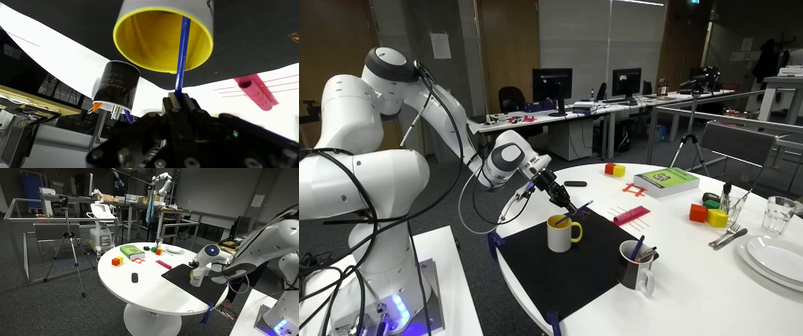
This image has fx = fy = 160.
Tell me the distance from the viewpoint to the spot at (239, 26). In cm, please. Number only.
21.7
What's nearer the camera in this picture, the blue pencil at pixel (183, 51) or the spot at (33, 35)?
blue pencil at pixel (183, 51)
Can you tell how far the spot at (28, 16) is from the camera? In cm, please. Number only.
28.0
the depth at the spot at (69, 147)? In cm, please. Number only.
376.1
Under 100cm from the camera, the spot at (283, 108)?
yes
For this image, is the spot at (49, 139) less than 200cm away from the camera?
no
